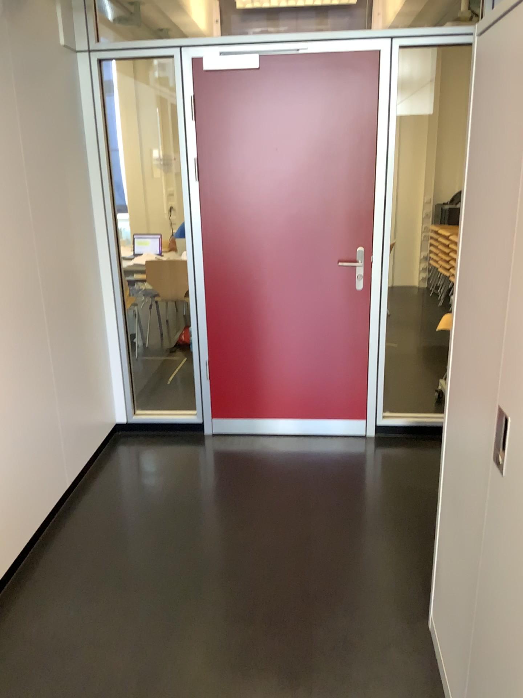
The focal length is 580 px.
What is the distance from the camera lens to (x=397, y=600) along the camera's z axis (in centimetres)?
217

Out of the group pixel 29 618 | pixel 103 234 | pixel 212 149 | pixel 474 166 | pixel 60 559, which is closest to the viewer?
pixel 474 166

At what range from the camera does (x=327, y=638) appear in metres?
2.00

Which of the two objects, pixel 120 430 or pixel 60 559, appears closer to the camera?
pixel 60 559

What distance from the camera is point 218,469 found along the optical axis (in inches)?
124

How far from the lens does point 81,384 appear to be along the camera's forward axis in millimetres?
3016

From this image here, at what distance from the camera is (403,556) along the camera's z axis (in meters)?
2.41

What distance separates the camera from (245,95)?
296cm

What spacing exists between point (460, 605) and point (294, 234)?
6.83ft

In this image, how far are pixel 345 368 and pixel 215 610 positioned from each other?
1.62 metres

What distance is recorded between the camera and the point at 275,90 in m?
2.94

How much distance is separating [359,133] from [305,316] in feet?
3.29

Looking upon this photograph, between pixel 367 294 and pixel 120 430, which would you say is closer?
pixel 367 294

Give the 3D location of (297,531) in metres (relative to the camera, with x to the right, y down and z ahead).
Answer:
(0.16, 0.85, 2.59)

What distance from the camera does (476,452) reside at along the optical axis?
140cm

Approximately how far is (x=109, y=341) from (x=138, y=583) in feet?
5.04

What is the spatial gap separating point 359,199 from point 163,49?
1.25 meters

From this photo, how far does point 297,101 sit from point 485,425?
2142 millimetres

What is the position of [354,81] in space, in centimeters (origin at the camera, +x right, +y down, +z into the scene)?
(47, -130, 290)

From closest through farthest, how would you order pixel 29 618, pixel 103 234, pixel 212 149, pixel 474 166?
pixel 474 166 < pixel 29 618 < pixel 212 149 < pixel 103 234

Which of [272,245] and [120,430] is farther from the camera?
[120,430]

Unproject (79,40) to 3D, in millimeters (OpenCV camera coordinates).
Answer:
(-894, -1480, 2857)

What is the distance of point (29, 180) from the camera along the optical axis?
2475mm
